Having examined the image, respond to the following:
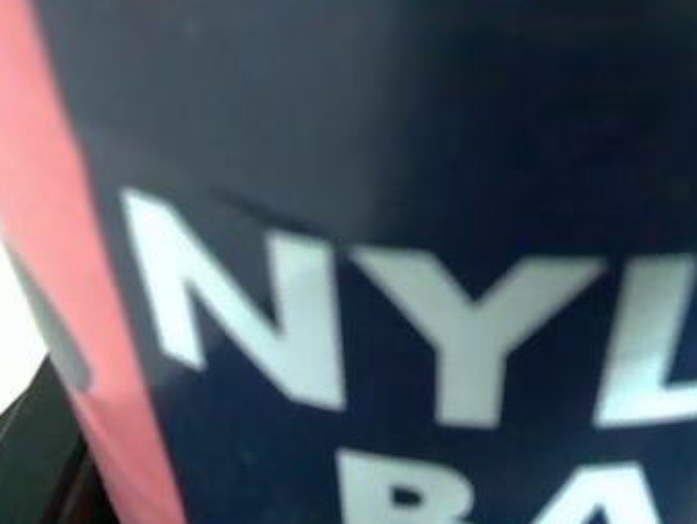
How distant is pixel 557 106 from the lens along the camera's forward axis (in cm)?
3.5

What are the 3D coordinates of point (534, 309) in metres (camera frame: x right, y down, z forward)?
(0.010, 0.002, 0.041)

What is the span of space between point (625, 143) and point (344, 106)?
13mm

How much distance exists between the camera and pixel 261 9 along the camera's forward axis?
0.035 meters

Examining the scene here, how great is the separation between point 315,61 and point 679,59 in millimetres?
16

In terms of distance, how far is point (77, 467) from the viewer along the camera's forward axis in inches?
2.53

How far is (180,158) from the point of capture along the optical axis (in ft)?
0.136

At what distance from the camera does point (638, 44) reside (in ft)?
0.107

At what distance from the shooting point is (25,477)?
63 mm

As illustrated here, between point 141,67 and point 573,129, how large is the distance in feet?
0.068

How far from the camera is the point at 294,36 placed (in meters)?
0.036

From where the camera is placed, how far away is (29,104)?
0.144 feet

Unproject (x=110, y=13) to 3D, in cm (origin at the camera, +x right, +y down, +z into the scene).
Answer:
(-1.1, -1.2, 3.8)

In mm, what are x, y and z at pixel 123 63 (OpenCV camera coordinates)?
(-11, -10, 40)

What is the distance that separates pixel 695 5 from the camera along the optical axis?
0.032 metres
